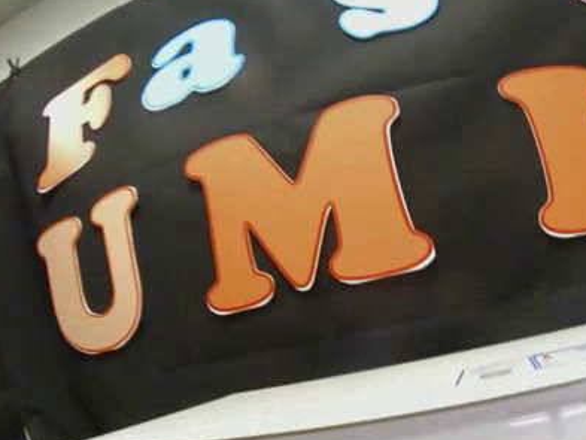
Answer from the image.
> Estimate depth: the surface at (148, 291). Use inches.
About 30 inches
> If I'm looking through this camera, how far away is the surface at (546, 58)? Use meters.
About 0.61 meters
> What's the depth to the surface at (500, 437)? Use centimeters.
About 16 centimeters
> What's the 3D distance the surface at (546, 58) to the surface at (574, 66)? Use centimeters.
About 4 centimeters
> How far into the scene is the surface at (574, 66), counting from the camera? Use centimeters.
About 59 centimeters
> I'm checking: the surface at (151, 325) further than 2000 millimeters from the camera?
No
